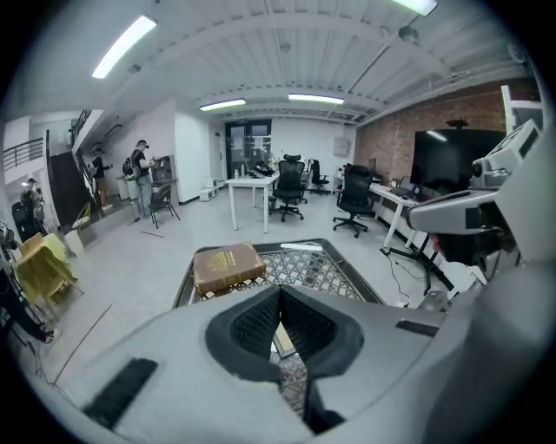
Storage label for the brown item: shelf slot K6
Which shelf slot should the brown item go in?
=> Slot K6
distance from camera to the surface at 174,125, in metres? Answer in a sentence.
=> The camera is separated from the surface at 174,125 by 2.21 m.
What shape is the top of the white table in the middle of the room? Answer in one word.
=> Rectangular
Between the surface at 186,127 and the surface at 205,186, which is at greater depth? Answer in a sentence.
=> Given the surface at 186,127 and the surface at 205,186, the farther one from the lens is the surface at 205,186.
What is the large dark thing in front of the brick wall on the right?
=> It is a large black screen on a stand.
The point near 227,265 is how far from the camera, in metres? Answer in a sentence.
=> Along the camera's viewing axis, the point near 227,265 is 0.39 m out.
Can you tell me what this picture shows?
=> A gripper's view of a bright, open office with desks, black office chairs, a few people on the left and a brown book-like object on a patterned surface up front.
